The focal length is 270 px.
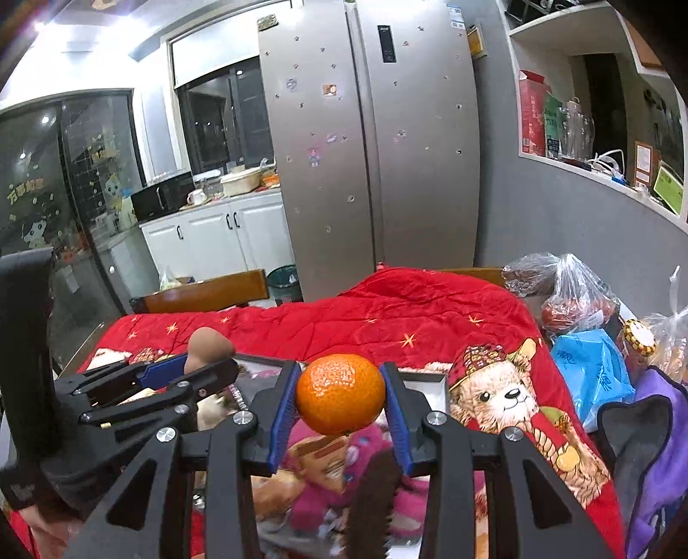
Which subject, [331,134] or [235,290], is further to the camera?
[331,134]

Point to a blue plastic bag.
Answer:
[589, 374]

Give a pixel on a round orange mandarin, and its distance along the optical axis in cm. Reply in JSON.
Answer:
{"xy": [341, 394], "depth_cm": 9.2}

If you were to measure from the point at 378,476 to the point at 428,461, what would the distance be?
138 mm

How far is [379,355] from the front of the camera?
1.166 ft

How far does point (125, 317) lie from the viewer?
20.15 inches

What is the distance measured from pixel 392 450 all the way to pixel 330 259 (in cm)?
112.1

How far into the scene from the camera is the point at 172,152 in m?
1.620

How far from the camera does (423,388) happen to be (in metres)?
0.278

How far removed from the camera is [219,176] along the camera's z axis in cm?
172.9

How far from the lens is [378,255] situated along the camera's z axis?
1.239 m

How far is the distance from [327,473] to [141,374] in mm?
149

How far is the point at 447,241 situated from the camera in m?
1.149

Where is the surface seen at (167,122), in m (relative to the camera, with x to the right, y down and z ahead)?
(-1.395, -1.422, 1.458)

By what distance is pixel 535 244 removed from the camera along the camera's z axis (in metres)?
0.725

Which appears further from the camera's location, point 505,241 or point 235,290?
point 505,241

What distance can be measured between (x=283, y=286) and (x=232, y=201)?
2.161 feet

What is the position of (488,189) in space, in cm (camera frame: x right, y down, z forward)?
(67.9, -48.5, 98.3)
